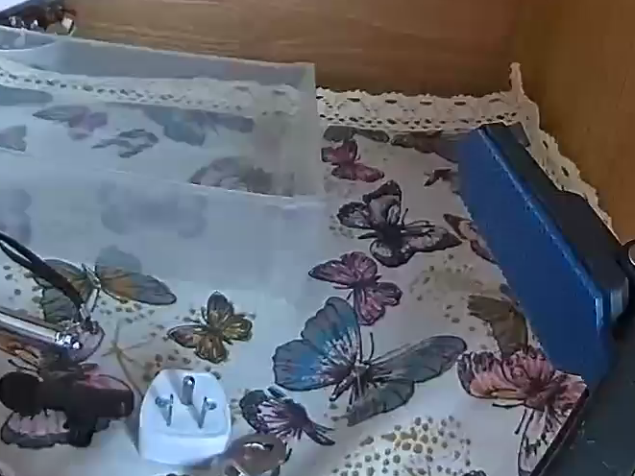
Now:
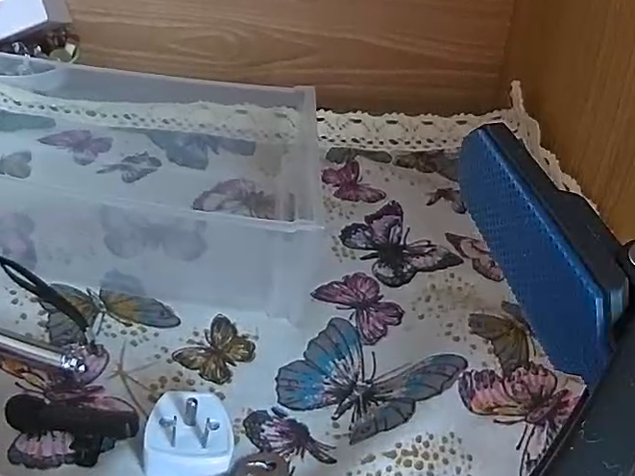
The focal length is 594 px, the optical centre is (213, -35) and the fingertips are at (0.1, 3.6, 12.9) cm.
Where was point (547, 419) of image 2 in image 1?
[546, 404]
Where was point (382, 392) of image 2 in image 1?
[381, 374]
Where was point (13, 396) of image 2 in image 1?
[7, 374]
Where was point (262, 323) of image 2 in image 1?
[259, 302]
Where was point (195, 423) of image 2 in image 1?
[192, 402]
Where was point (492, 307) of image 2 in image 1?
[490, 290]
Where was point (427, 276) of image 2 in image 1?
[425, 257]
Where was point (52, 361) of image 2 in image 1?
[46, 338]
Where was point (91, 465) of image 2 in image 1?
[85, 445]
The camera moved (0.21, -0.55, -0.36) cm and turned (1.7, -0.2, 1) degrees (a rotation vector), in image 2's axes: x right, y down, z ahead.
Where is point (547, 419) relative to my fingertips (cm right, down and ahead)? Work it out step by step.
Same point in image 1: (546, 404)
Lens distortion: too large to triangulate
Depth by eye ≈ 17.6 cm
Right of the camera ≈ 15.1 cm
Down from the camera ≈ 20.6 cm
From the fingertips = (right, down, depth) − fingertips = (15.1, 20.6, 17.6) − (0.1, 3.6, 12.9) = (15.0, 17.0, 4.7) cm
Between the fingers? no
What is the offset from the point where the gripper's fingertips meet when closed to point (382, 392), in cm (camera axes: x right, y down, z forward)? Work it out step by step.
Same point in image 1: (381, 374)
Lens distortion: too large to triangulate
Depth by eye ≈ 21.4 cm
Right of the camera ≈ 7.9 cm
Down from the camera ≈ 19.9 cm
From the fingertips = (right, down, depth) − fingertips = (7.9, 19.9, 21.4) − (0.1, 3.6, 12.9) = (7.8, 16.3, 8.5) cm
Between the fingers? no
